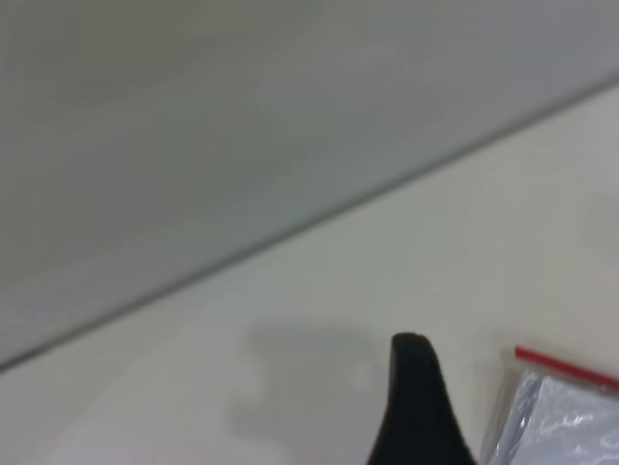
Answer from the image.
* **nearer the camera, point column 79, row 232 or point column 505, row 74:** point column 79, row 232
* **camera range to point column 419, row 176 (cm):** 55.8
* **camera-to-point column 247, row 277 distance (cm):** 53.2
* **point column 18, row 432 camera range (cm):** 50.1
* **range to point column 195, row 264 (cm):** 53.1
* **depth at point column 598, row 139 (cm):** 55.7
